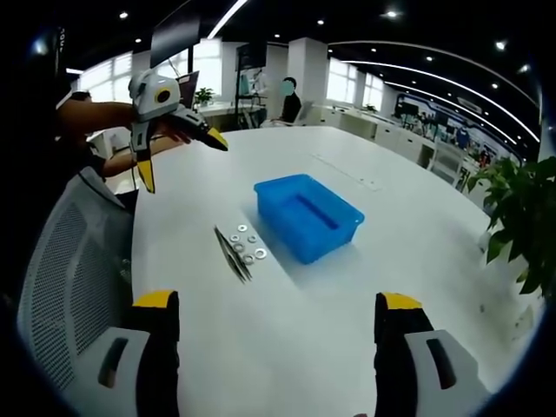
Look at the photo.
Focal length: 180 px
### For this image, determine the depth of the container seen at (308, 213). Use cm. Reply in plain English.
Seen from the camera, the container seen at (308, 213) lies at a depth of 35.5 cm.

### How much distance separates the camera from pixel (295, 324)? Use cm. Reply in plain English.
The scene depth at pixel (295, 324) is 18.7 cm.

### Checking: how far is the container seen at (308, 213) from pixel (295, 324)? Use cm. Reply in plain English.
A string stretched from the container seen at (308, 213) to pixel (295, 324) would measure 21.6 cm.

